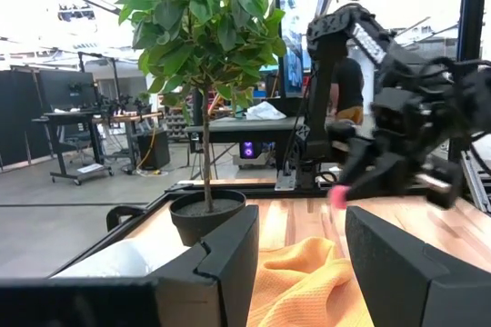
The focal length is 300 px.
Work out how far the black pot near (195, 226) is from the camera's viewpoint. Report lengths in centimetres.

45.4 centimeters

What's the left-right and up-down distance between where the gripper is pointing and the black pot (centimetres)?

left: 13.5 centimeters and down: 18.8 centimeters

